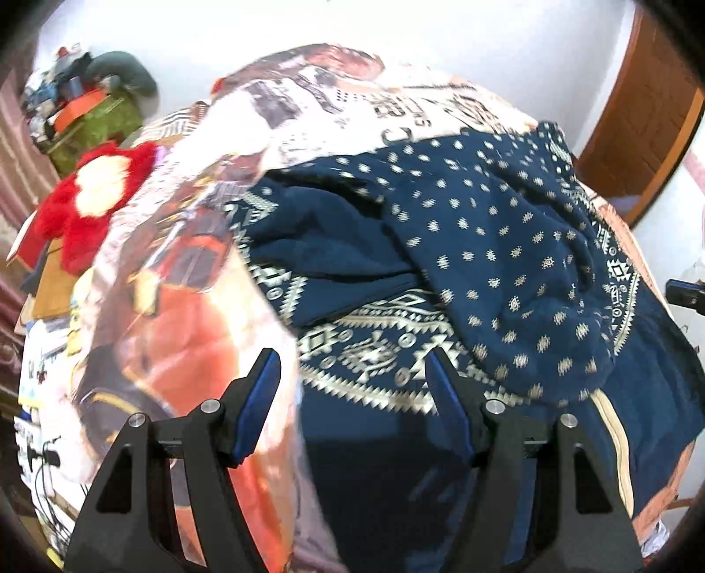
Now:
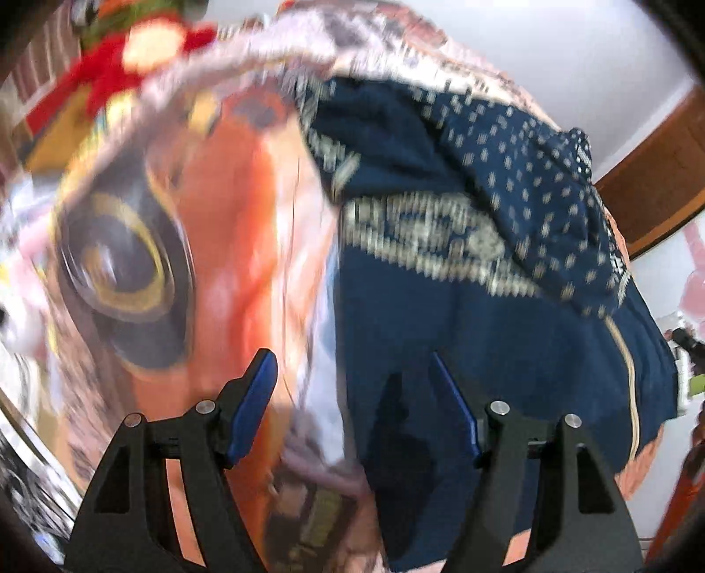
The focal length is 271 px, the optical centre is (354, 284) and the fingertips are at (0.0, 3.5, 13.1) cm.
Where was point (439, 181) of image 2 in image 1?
[389, 277]
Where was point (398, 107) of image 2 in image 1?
[330, 196]
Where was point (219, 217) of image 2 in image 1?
[190, 384]
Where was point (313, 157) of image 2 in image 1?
[261, 290]
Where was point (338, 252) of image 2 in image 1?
[300, 392]
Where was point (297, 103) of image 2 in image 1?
[232, 231]
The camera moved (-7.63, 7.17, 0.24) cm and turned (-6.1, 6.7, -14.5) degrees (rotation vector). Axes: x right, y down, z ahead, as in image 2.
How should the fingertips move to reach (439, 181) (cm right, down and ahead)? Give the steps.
Match in image 1: (389, 277)
Lens distortion: too large to triangulate
Depth ≈ 24.2 cm
Right of the camera ≈ 8.3 cm
Down from the camera ≈ -10.0 cm
From the fingertips = (right, down, depth) - fingertips = (8.3, -10.0, 24.2) - (0.0, 3.5, 13.1) = (8.3, -13.5, 11.1) cm
Would the fingertips close on that exact spot? no
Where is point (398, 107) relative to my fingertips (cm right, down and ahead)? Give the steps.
Match in image 1: (330, 196)
Lens distortion: too large to triangulate
Depth ≈ 24.0 cm
Right of the camera ≈ 4.7 cm
Down from the camera ≈ -18.6 cm
From the fingertips = (right, down, depth) - fingertips = (4.7, -18.6, 24.0) - (0.0, 3.5, 13.1) = (4.7, -22.1, 10.9) cm
Would the fingertips close on that exact spot? no
